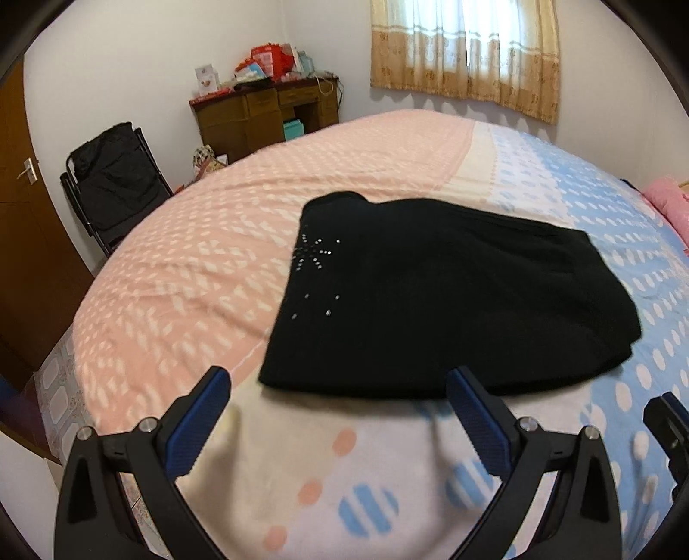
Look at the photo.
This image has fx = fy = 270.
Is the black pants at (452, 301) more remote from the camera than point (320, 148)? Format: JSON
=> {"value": false}
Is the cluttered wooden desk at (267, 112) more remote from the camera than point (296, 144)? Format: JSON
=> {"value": true}
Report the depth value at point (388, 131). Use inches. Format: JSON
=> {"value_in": 22.5}
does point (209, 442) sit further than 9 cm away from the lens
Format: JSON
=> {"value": true}
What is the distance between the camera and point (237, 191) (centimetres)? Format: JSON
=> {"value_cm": 30.8}
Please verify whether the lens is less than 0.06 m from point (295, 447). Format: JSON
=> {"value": false}
